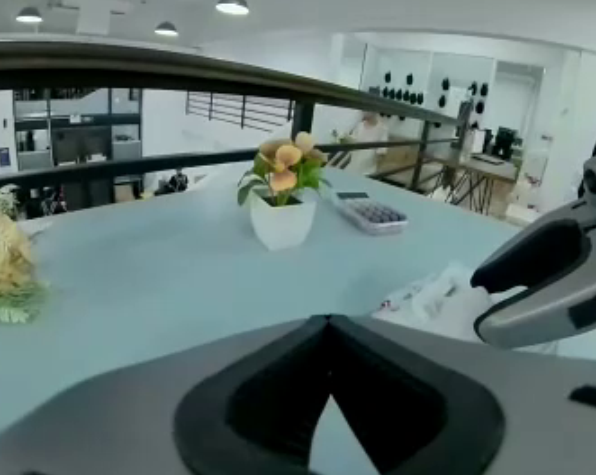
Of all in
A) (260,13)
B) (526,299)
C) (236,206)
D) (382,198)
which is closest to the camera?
(526,299)

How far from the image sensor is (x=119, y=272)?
0.899 feet

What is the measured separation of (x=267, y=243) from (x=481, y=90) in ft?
16.003

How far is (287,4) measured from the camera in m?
3.364

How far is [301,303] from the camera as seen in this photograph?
279 mm

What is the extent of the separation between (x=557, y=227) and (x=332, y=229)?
0.312 meters

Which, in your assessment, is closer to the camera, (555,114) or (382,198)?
(382,198)

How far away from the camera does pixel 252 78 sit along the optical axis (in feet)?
1.884

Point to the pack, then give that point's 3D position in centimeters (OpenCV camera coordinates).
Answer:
(436,294), at (11.9, 5.3, 22.3)

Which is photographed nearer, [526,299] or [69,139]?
[526,299]

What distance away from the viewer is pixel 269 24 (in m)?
3.760

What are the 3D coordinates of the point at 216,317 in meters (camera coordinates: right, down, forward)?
(-0.073, 0.074, 0.248)

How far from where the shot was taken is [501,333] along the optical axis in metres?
0.142

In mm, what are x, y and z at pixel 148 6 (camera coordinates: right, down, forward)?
(-3172, -4422, 3878)

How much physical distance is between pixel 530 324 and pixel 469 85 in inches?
195.41

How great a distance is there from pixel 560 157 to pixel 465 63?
7.374 ft

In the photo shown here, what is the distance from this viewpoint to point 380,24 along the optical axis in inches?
108.06

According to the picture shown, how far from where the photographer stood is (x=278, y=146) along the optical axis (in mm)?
327
